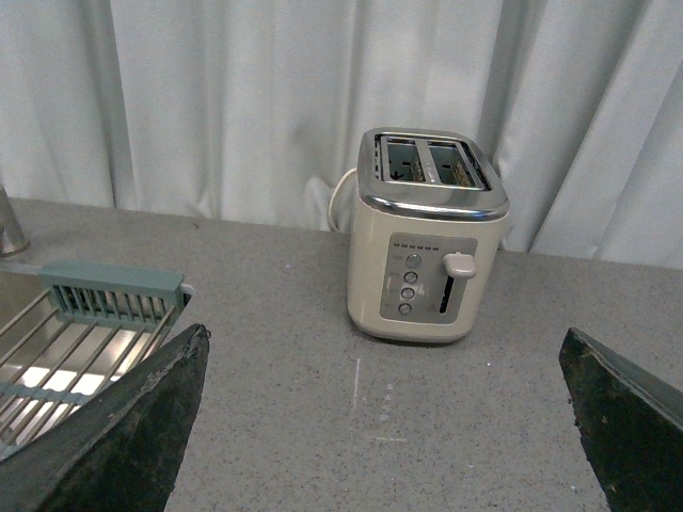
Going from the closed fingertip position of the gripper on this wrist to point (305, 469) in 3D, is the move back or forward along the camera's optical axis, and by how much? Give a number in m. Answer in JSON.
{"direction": "forward", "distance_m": 0.260}

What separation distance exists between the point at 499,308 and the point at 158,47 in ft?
1.88

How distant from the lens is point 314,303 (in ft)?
1.79

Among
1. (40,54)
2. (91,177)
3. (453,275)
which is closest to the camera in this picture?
(453,275)

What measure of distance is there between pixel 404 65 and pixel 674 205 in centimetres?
44.2

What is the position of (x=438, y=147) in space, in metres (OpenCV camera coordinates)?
(0.122, -0.143, 0.533)

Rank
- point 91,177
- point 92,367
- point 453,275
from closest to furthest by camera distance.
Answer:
point 453,275, point 92,367, point 91,177

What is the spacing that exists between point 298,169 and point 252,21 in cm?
20.3

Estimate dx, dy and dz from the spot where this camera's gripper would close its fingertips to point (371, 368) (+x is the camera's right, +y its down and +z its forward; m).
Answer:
(0.023, 0.096, 0.357)

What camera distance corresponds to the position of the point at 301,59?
0.56 meters

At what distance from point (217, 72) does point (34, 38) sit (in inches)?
9.47

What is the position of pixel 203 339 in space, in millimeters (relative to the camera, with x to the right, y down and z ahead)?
(-31, 18, 97)

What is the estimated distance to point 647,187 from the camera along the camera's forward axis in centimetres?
60.5

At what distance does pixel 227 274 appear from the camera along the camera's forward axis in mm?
588

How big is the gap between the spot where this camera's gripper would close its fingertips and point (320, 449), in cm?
31.5

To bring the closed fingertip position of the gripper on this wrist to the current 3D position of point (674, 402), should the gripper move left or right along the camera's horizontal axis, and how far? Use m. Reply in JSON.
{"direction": "right", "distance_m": 0.047}

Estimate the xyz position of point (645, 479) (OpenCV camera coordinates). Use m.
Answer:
(0.053, 0.038, 0.074)

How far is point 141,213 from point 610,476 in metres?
0.75

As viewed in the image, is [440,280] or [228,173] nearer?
[440,280]

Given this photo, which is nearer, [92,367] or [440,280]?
[440,280]

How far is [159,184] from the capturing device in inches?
26.95

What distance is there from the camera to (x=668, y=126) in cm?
55.8

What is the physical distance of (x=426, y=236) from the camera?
0.40 meters

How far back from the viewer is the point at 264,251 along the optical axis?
0.64 meters

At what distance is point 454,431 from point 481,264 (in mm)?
162

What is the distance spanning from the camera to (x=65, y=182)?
2.284 ft

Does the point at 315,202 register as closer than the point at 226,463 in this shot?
No
